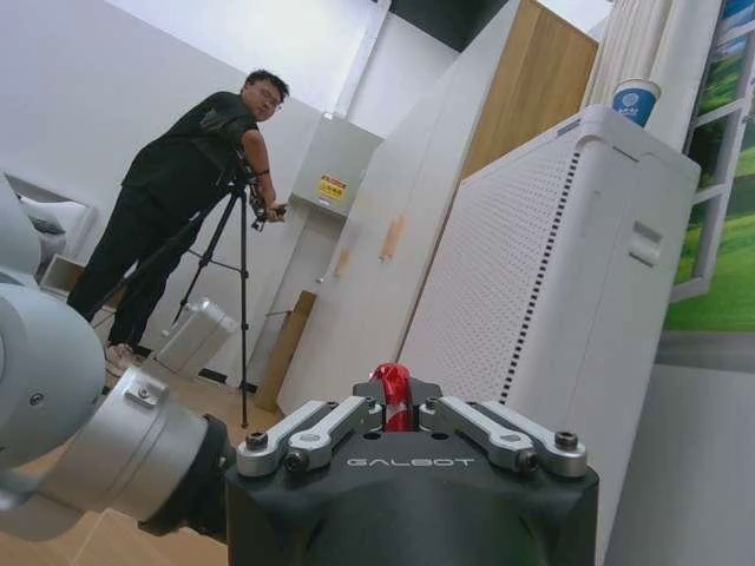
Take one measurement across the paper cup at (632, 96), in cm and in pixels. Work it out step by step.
True span ≈ 8.2 cm
Opposite edges: (616, 89), (653, 107)
Span in pixels = √((653 - 616)² + (107 - 89)²) = 41 px
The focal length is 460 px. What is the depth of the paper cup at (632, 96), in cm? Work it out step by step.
Distance from the camera = focal length × true span / span in pixels = 460 × 8.2 / 41 = 92.0 cm
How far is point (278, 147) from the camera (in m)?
3.235
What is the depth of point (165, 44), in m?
3.050
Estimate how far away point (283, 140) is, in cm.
324.6
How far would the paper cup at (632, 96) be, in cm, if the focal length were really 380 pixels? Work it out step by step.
Distance from the camera = focal length × true span / span in pixels = 380 × 8.2 / 41 = 76.0 cm
